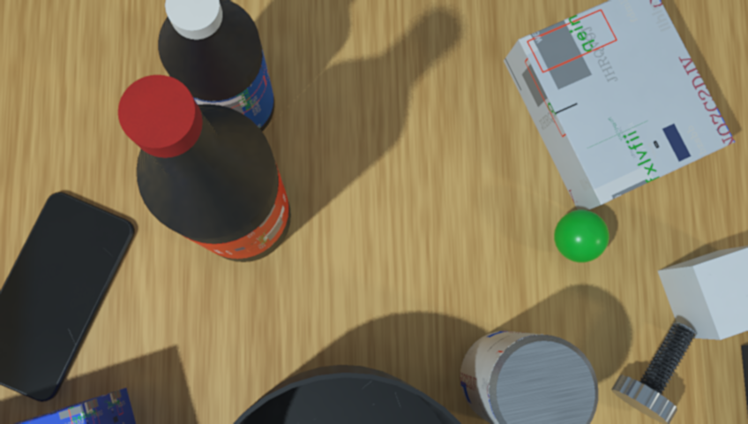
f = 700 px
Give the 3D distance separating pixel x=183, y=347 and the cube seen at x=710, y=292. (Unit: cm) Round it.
41
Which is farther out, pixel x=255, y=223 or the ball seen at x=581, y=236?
ball seen at x=581, y=236
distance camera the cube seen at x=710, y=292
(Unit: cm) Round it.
53
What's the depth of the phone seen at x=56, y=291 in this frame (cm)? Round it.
55
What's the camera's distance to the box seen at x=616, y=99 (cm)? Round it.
56
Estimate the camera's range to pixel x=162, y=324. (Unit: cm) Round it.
56
